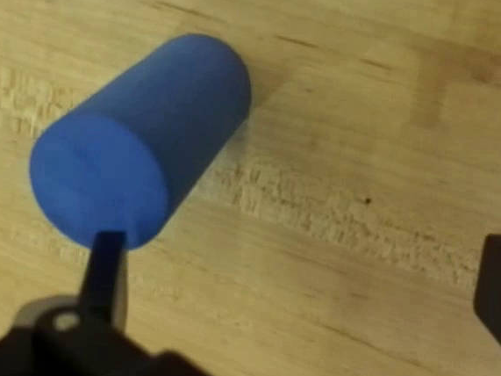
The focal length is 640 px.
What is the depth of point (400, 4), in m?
0.184
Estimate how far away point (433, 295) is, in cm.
21.7
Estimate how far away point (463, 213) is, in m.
0.202
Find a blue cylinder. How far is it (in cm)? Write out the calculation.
Position in the image: (125, 153)
Endpoints: (97, 91), (192, 187)
Size in pixels = √((192 - 97)² + (187 - 91)²) = 135 px
Real size ≈ 3.3 cm
Depth = focal length · real size / size in pixels = 640 · 3.3 / 135 = 15.6 cm
